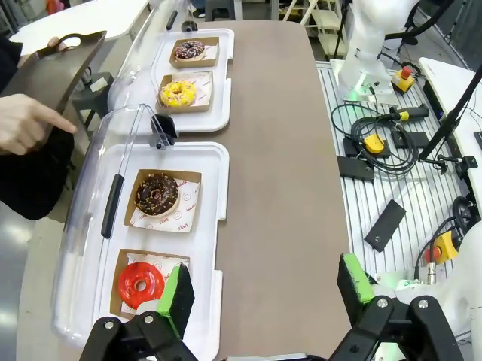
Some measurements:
- Pick the red donut at (138,272) as your reference: is the box at (213,40) to the left or to the right in the frame?
= right
- How does the box at (213,40) compare with the red donut at (138,272) in distance from the camera? Answer farther or closer.
= farther
- From the camera's viewpoint, does the chocolate donut at (158,192) sit closer or farther than the box at (213,40)?
= closer
